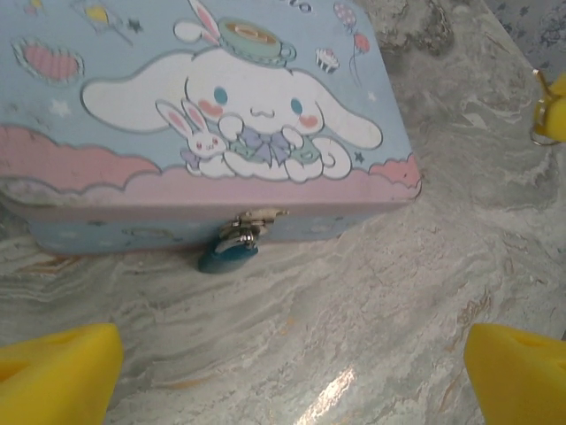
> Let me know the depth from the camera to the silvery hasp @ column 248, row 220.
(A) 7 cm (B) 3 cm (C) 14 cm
C
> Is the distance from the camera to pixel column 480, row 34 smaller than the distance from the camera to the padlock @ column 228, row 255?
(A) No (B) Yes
A
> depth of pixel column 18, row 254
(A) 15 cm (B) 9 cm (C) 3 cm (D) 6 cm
A
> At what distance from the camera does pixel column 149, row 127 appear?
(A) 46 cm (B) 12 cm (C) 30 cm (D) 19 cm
B
